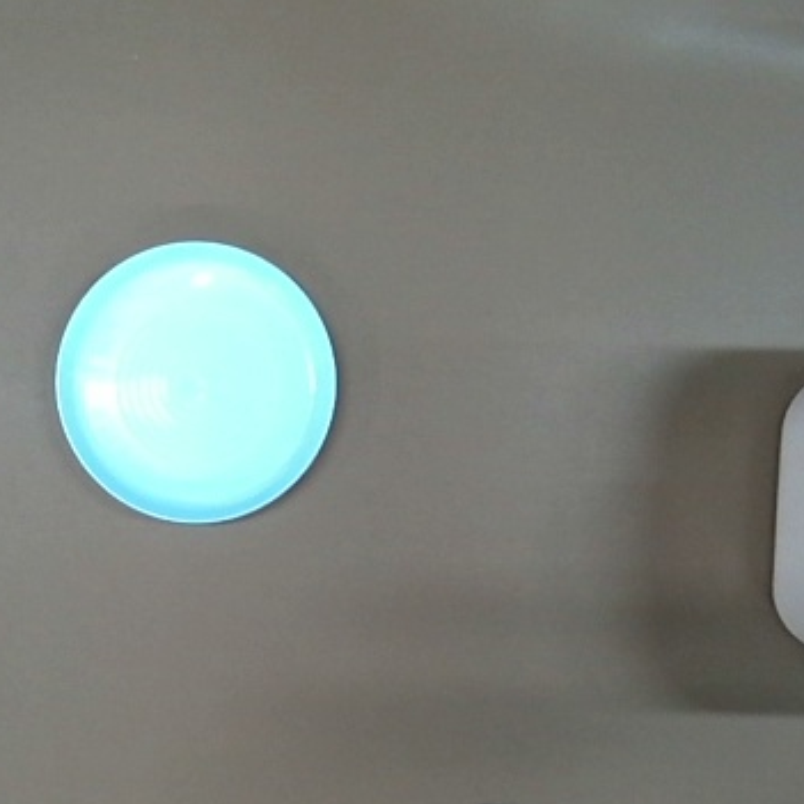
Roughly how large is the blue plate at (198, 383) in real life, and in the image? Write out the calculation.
Physical span: about 18.6 cm
Opposite edges: (196, 241), (196, 523)
Span in pixels = 523 - 241 = 282 px
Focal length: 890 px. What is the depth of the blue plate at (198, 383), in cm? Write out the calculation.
Depth = focal length * physical span / span in pixels = 890 * 18.6 / 282 = 58.7 cm
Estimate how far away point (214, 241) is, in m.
0.601
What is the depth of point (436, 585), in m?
0.620
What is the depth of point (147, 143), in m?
0.596
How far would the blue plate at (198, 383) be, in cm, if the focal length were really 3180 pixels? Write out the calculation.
Depth = focal length * physical span / span in pixels = 3180 * 18.6 / 282 = 209.7 cm
